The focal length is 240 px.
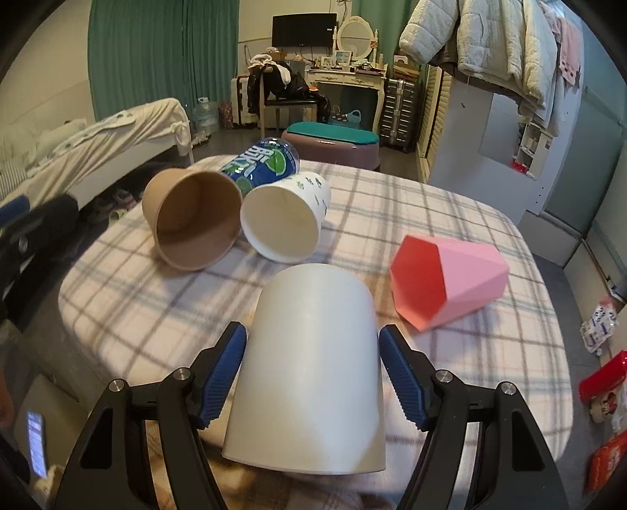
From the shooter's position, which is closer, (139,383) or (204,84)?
(139,383)

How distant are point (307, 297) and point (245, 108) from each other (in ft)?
9.386

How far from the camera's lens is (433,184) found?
1076mm

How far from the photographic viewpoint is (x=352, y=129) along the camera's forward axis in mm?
748

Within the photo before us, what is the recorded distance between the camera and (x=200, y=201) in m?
0.247

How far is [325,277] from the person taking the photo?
0.418 feet

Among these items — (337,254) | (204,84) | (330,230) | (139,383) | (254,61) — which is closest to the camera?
(139,383)

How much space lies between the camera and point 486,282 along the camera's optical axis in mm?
144

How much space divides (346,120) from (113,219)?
72.63 inches

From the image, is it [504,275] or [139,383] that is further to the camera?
[504,275]

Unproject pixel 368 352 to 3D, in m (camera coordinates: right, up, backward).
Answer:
(0.024, -0.039, -0.098)

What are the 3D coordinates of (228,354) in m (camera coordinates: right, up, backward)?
(-0.033, -0.035, -0.085)

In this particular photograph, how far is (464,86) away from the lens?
0.677 meters

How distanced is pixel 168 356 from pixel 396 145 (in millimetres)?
2389

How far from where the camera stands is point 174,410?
5.2cm

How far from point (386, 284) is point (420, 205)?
0.537 feet

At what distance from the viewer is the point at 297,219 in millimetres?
188

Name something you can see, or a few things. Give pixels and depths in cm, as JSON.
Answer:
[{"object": "pink angular cup", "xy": [451, 283], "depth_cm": 13.1}, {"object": "white printed cup", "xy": [286, 220], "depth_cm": 19.3}, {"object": "blue can", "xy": [263, 163], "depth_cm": 23.4}, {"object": "checked tablecloth", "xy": [451, 204], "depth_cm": 31.3}, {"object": "plain white cup", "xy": [314, 377], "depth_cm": 8.2}]
